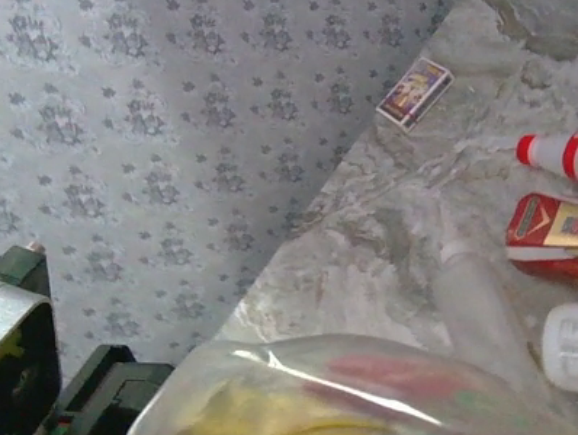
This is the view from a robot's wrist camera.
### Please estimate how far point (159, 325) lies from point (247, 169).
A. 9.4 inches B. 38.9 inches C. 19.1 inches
A.

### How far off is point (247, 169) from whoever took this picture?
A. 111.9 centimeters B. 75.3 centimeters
B.

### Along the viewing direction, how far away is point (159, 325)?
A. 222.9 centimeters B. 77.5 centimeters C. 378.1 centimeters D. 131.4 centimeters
B.

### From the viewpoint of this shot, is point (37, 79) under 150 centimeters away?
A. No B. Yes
B.

